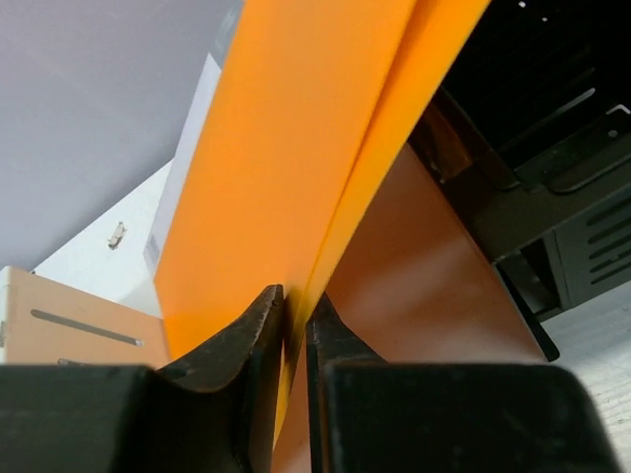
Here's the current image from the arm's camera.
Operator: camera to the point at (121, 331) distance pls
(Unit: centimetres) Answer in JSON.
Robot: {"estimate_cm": 29.0}
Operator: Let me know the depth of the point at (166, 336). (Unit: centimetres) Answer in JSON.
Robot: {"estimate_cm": 31.9}
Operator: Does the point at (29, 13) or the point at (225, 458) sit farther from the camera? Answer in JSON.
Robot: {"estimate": "point at (29, 13)"}
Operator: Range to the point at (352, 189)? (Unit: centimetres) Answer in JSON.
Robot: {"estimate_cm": 11.7}
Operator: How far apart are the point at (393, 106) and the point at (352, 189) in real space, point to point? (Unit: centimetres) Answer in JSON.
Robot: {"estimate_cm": 2.5}
